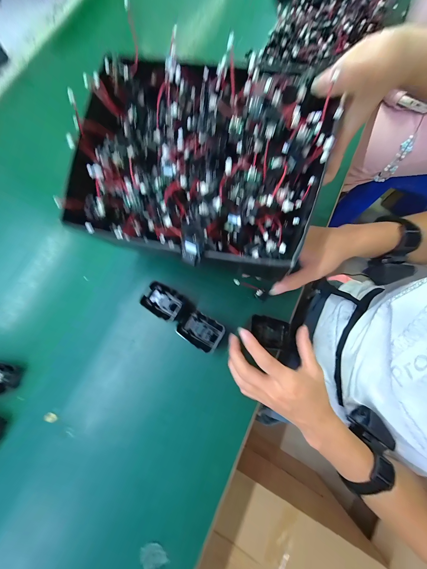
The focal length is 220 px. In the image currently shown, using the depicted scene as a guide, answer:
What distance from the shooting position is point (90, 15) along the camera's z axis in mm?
550

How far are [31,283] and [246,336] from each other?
0.359 meters

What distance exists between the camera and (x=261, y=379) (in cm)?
25.9

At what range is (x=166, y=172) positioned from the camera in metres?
0.240

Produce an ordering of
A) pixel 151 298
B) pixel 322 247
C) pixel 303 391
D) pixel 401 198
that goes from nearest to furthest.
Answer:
pixel 303 391 → pixel 322 247 → pixel 151 298 → pixel 401 198

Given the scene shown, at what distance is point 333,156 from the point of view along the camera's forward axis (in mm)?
239

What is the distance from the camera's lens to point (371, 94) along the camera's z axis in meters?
0.206

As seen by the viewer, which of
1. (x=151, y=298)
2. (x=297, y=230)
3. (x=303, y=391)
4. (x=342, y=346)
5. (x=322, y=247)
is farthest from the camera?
(x=342, y=346)

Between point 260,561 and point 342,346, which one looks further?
point 260,561

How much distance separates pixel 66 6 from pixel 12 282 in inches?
26.26

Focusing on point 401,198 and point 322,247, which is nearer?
point 322,247

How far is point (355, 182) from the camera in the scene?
24.44 inches

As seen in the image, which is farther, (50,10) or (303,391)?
(50,10)

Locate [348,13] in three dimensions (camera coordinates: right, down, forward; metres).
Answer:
(0.231, -0.463, 0.378)

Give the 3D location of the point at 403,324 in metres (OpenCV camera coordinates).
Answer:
(0.239, 0.051, 0.265)

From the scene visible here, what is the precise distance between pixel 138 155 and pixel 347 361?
0.411 m

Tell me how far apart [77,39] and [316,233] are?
76.9 centimetres

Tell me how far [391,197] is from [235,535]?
5.178 ft

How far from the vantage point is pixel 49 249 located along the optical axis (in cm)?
37.3

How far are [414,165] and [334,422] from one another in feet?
2.083

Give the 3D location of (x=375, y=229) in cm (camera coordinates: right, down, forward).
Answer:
(22.2, -7.5, 29.3)

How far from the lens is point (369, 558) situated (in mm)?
508

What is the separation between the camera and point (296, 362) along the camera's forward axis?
1.008ft
